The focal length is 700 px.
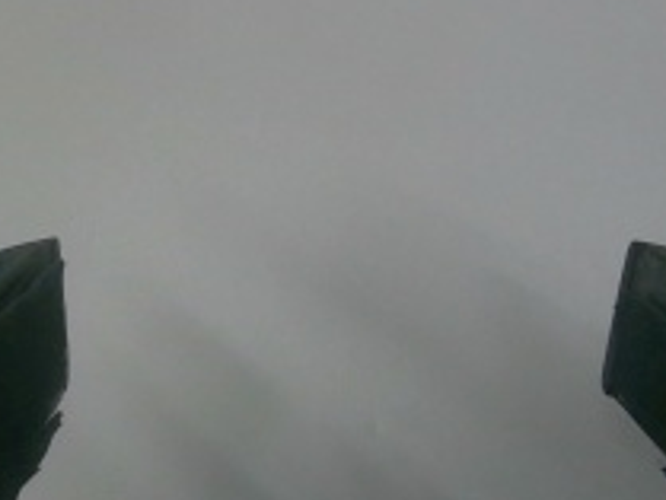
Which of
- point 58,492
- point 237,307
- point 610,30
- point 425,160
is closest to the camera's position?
point 58,492

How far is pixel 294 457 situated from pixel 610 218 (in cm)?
9.6

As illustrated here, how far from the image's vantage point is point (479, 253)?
17.2 cm

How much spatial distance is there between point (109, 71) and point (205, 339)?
4.22 inches

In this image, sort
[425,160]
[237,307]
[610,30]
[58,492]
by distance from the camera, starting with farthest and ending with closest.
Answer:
[610,30] > [425,160] > [237,307] > [58,492]

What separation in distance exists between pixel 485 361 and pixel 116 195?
10.8 centimetres

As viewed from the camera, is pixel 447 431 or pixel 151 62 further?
pixel 151 62

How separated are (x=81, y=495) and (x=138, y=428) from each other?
0.059ft

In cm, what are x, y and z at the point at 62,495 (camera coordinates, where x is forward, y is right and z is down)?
(14.4, -5.8, 5.3)

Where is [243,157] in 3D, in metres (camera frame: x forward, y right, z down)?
(0.196, -0.026, -0.026)

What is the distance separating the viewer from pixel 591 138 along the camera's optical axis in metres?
0.191

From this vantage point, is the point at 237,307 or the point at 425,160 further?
the point at 425,160

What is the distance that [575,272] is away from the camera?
16.8 centimetres

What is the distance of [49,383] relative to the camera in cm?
8.5

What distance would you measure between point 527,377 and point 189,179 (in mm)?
102

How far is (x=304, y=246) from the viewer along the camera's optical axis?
177 mm

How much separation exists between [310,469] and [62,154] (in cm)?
12.1

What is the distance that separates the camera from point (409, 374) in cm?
15.6

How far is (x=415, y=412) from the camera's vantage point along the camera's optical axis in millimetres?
151

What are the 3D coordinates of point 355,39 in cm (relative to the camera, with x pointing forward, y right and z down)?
(22.1, 0.7, -6.7)

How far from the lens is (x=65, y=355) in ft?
0.297

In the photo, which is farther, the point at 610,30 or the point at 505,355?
the point at 610,30

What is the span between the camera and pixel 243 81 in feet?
0.700
